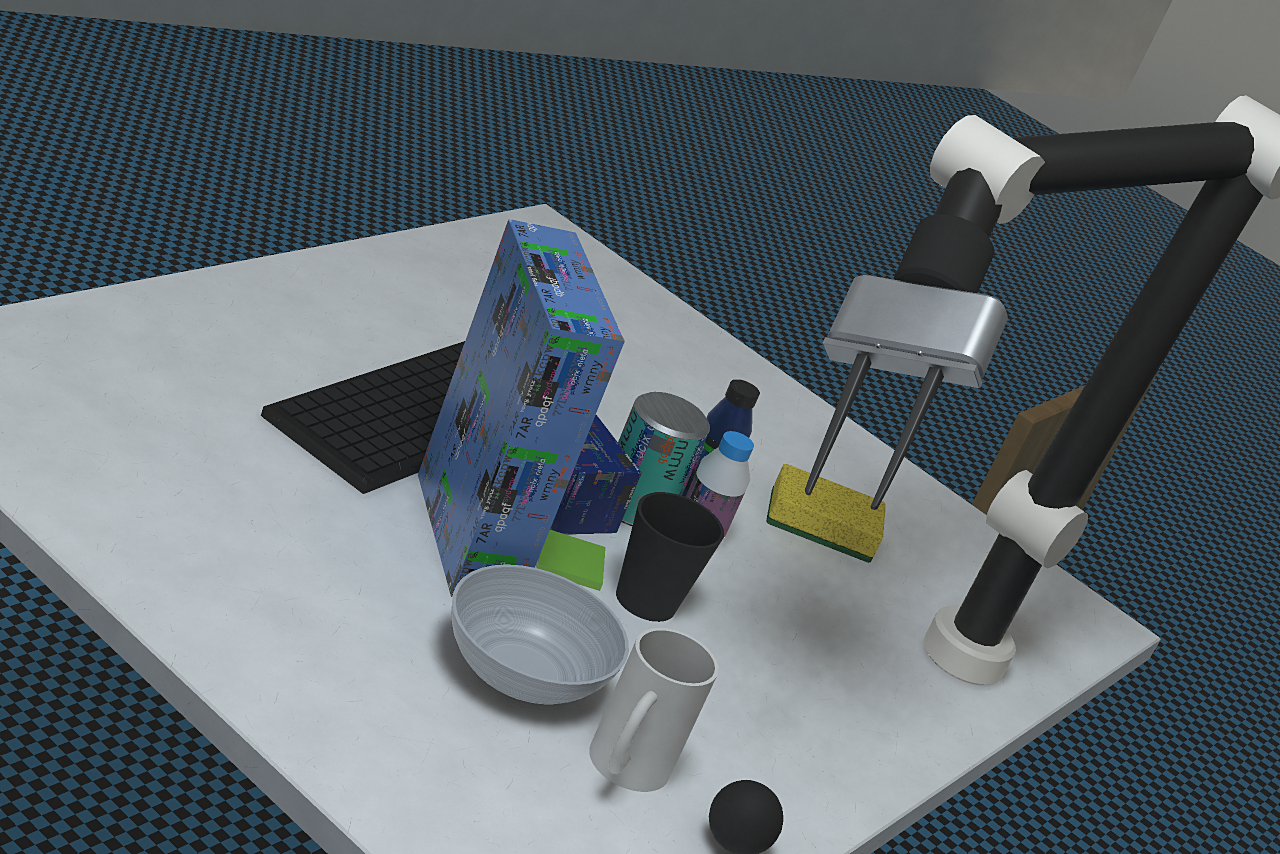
How far is it from the box near (518, 402) over to the bowl near (536, 634)? Answer: around 20 cm
Out of the sponge near (826, 514) and the bowl near (536, 634), which is closer in? Answer: the bowl
From where this photo was taken, how far away is the mug near (653, 709)? Answer: around 157 cm
Which of the two, the spot at (1163, 572) or the box near (518, 402), is further from the camera? Answer: the spot at (1163, 572)
farther from camera: the spot at (546, 634) than the spot at (1177, 387)? Answer: no
How far back from the lens is the spot at (969, 128)? Answer: around 163 cm
Give the depth of the spot at (500, 46) relative to the camera. Answer: around 536 cm
Camera-wise, the spot at (30, 89) or the spot at (525, 533), which is closer? Answer: the spot at (525, 533)
